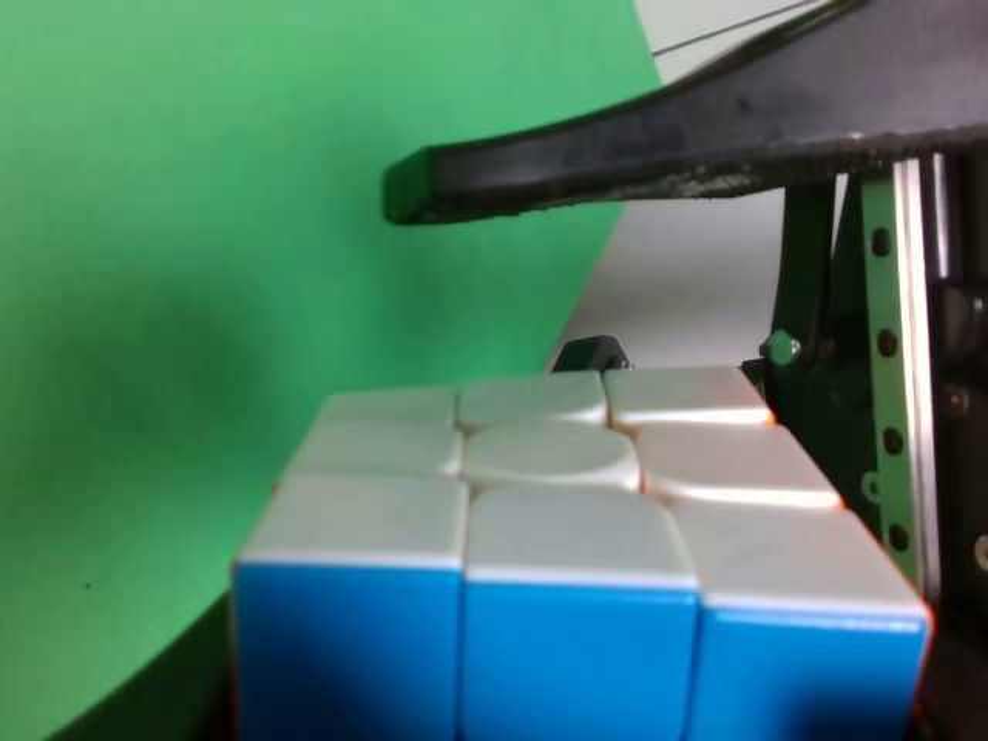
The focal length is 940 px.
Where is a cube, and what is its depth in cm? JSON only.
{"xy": [571, 542], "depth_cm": 7.3}
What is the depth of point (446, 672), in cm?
7.2
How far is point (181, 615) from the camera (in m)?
0.339
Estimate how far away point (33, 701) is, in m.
0.301
